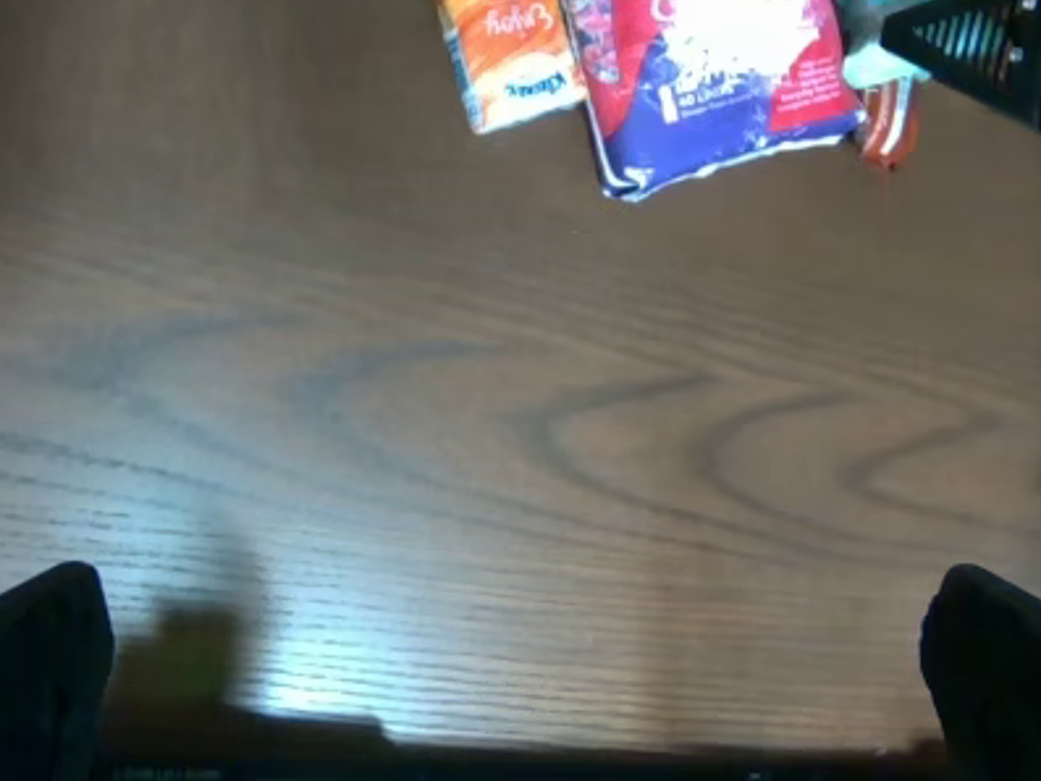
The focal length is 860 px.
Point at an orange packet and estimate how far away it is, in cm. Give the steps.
Location: (499, 3)
Edges: (452, 54), (563, 24)
Size in pixels = √((563 - 452)² + (54 - 24)²) = 115 px
Physical size ≈ 5.2 cm
Distance from the camera = focal length · physical size / size in pixels = 860 · 5.2 / 115 = 38.9 cm
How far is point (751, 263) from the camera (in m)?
0.459
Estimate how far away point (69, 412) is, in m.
0.372
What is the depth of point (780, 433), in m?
0.465
